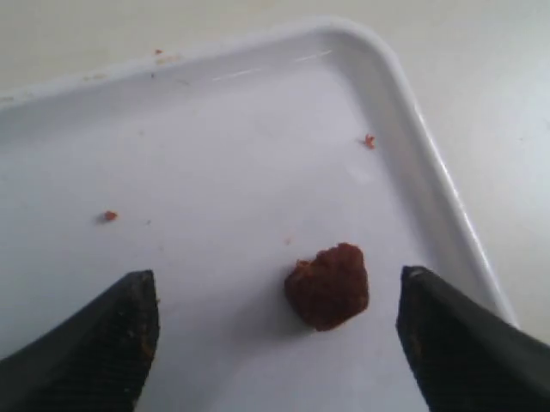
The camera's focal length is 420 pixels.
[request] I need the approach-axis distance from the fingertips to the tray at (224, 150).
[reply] 2.5 inches in the pointing direction.
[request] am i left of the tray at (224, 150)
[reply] no
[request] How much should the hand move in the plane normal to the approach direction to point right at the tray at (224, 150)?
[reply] Shift 0.8 inches left and 1.0 inches up.
